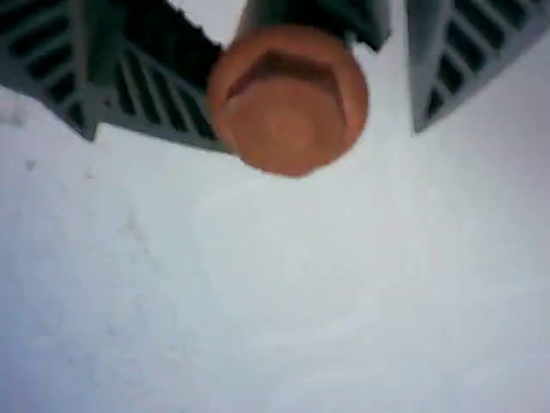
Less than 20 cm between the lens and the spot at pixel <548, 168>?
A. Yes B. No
B
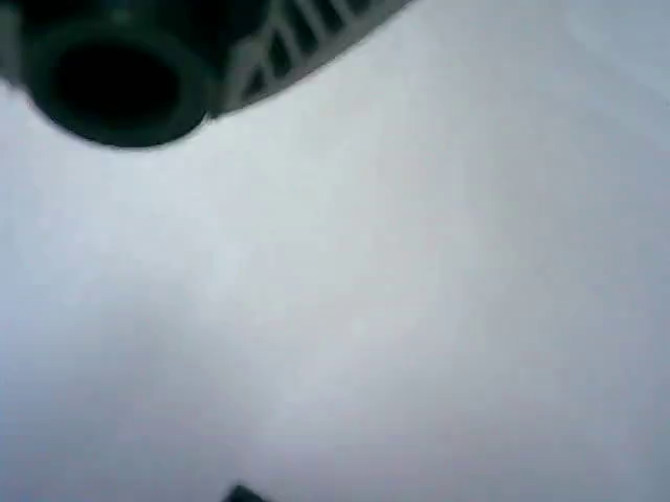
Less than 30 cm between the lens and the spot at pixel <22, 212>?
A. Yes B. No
A
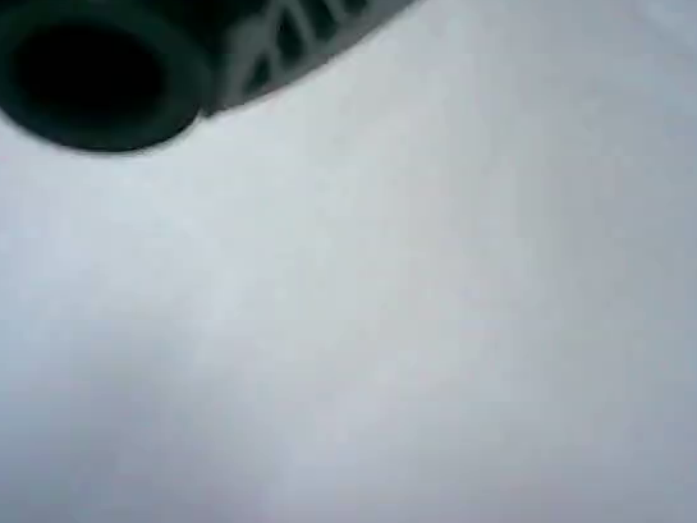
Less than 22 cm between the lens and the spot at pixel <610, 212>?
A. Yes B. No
A
